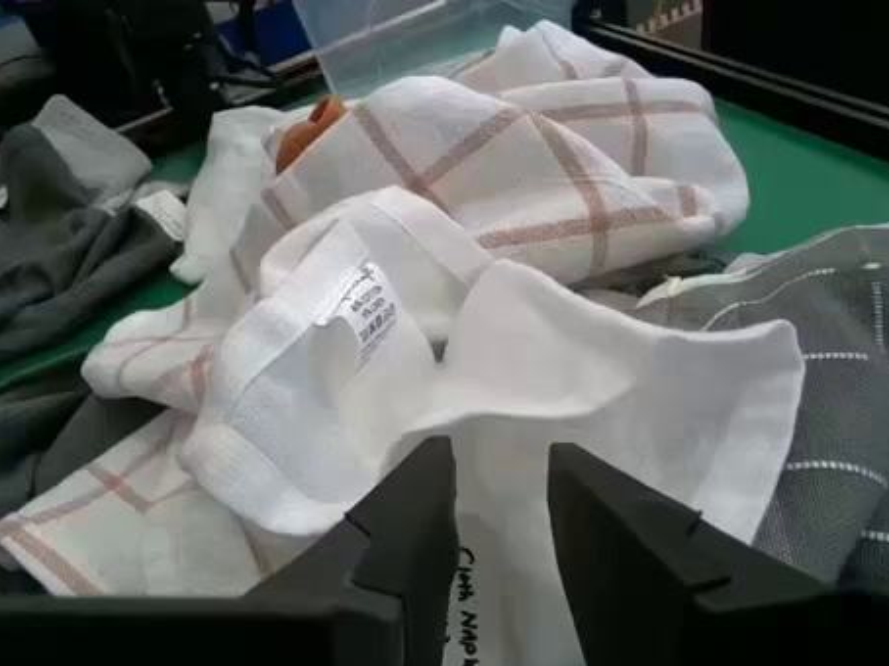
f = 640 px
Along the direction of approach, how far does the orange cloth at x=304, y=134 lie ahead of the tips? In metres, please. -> 0.201
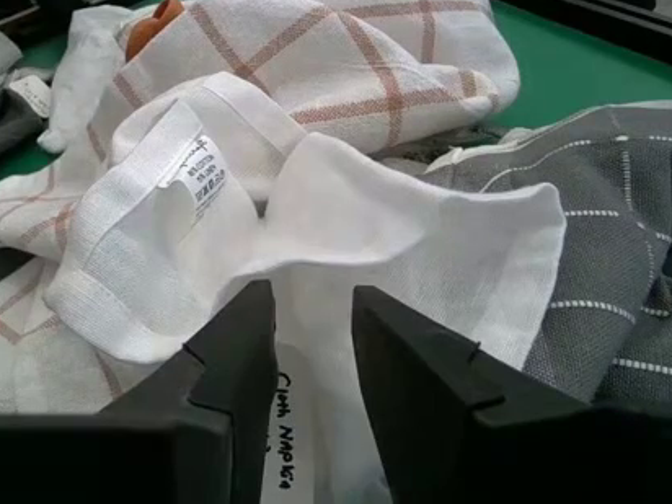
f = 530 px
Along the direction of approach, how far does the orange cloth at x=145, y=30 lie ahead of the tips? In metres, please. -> 0.202
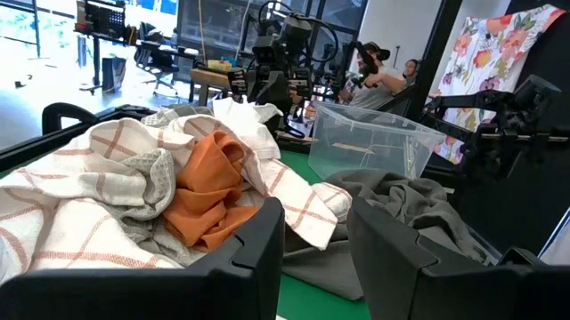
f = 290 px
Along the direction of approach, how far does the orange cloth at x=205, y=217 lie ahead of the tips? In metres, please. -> 0.196
